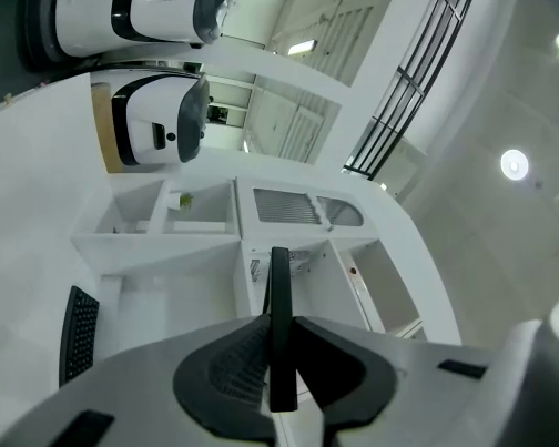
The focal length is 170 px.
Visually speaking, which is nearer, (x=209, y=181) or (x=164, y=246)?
(x=164, y=246)

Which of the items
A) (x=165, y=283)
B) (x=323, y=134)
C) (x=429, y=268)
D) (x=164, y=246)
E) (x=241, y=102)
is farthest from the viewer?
(x=241, y=102)

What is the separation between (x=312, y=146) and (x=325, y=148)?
24.0 cm

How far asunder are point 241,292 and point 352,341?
446mm

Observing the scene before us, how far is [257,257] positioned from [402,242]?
1.68 metres

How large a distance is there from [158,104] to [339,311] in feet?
4.12

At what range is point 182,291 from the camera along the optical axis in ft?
1.85

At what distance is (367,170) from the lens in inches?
103.21

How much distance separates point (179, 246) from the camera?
428mm

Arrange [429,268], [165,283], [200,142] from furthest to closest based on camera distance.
[429,268] > [200,142] > [165,283]

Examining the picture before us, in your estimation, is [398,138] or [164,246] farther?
[398,138]

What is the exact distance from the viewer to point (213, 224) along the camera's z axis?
754 millimetres

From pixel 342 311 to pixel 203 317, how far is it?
490mm

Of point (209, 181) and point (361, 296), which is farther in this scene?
point (209, 181)

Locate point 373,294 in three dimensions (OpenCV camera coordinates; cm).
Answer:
(45.5, 34.0, 70.5)

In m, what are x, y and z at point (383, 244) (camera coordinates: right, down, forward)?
(0.485, 0.094, 0.704)

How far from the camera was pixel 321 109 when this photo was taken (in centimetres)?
212.5

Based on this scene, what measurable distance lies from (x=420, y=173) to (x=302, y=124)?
2.63m

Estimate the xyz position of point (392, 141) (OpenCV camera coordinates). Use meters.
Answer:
(1.890, -1.416, 2.383)

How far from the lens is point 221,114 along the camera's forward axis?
5.59m

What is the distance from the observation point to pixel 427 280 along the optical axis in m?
1.21

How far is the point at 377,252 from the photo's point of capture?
2.363ft

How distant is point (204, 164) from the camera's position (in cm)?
131.3
